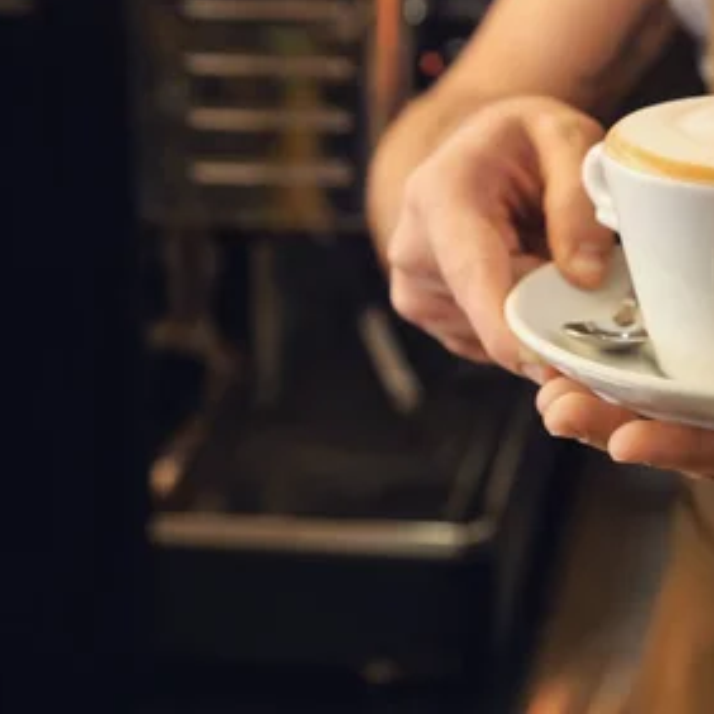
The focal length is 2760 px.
Question: Tell me how far into the scene the metal spoon sits, measured from the camera. Measure in cm.
Answer: 94.3 centimeters

